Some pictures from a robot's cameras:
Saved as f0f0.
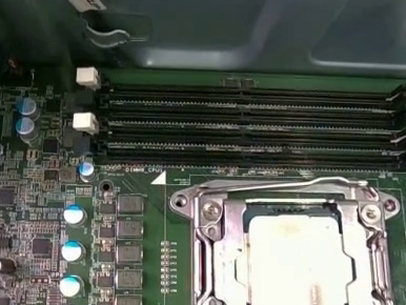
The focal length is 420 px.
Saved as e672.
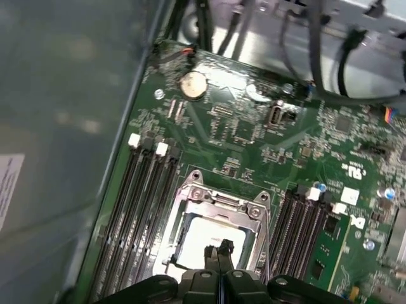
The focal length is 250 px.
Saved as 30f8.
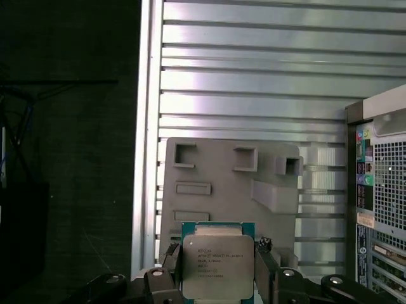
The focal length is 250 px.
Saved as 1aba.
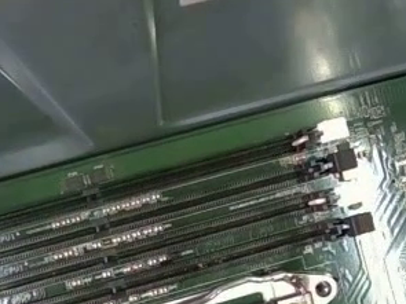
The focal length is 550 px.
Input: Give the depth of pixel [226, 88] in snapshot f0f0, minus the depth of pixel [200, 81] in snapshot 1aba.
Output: 6.4 cm
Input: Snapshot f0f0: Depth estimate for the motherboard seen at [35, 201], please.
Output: around 17.2 cm
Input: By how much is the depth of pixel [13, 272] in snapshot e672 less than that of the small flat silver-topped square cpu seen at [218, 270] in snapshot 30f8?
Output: 3.6 cm
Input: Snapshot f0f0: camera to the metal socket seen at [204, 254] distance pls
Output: around 17.3 cm
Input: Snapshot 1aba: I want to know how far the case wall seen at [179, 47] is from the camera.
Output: around 10.6 cm
